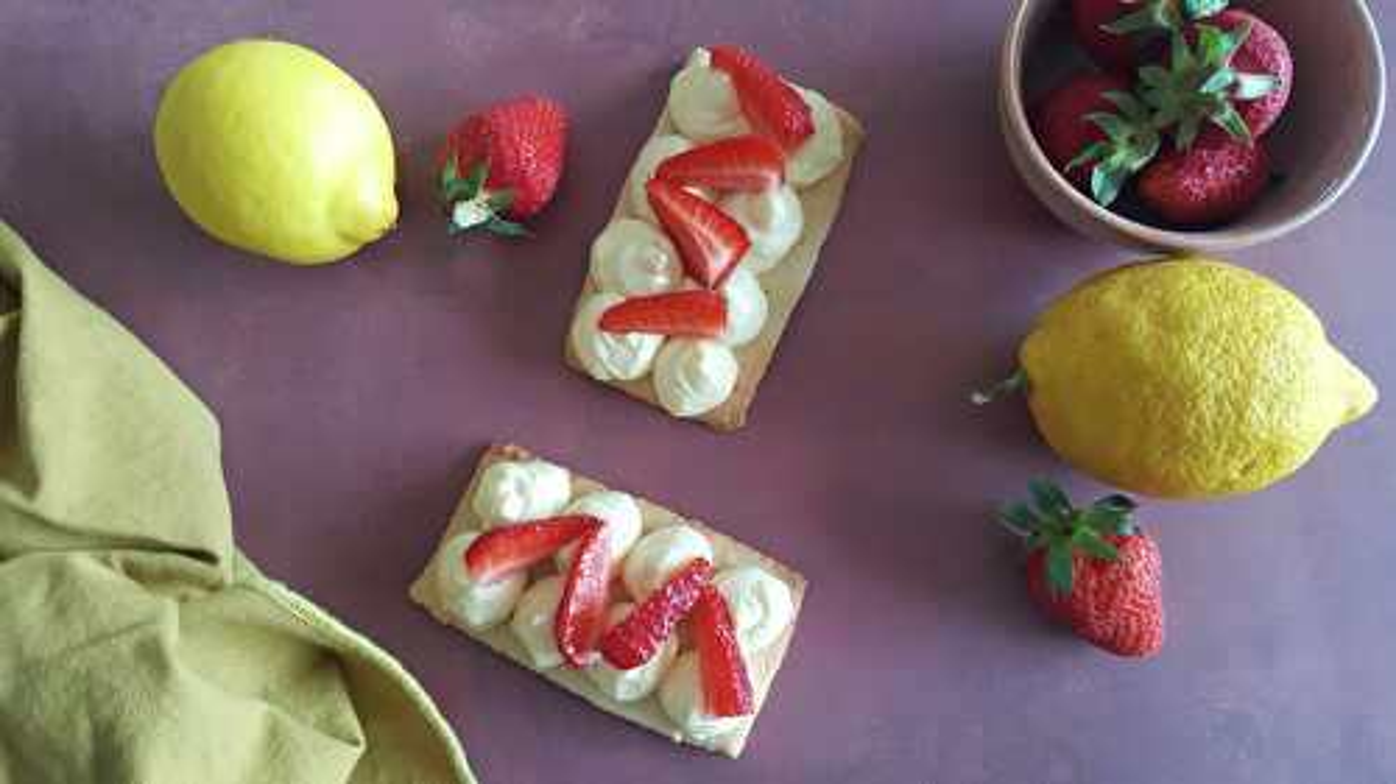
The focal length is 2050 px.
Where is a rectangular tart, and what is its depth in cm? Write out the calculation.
Position in the image: (576, 676)
Edges: (436, 548), (780, 665)
Apparent size = √((780 - 436)² + (665 - 548)²) = 363 px
True size ≈ 9.5 cm
Distance from the camera = focal length · true size / apparent size = 2050 · 9.5 / 363 = 53.7 cm
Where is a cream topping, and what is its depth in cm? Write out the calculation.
Position in the image: (520, 492)
Edges: (473, 503), (570, 481)
Apparent size = √((570 - 473)² + (503 - 481)²) = 99 px
True size ≈ 2.6 cm
Distance from the camera = focal length · true size / apparent size = 2050 · 2.6 / 99 = 53.8 cm
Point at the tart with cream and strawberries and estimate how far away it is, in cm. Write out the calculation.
Position in the image: (615, 598)
Edges: (450, 523), (774, 673)
Apparent size = √((774 - 450)² + (673 - 523)²) = 357 px
True size ≈ 9.2 cm
Distance from the camera = focal length · true size / apparent size = 2050 · 9.2 / 357 = 52.8 cm
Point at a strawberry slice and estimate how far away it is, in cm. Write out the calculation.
Position in the image: (584, 598)
Edges: (573, 665), (598, 528)
Apparent size = √((598 - 573)² + (665 - 528)²) = 139 px
True size ≈ 3.5 cm
Distance from the camera = focal length · true size / apparent size = 2050 · 3.5 / 139 = 51.6 cm
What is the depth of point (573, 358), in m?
0.550
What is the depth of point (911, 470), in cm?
54.6
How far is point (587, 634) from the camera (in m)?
0.523
